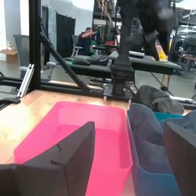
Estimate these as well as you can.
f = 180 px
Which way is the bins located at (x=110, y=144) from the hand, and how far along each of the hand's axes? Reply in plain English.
0.9 inches to the left, 8.3 inches down and 11.1 inches forward in the hand's frame.
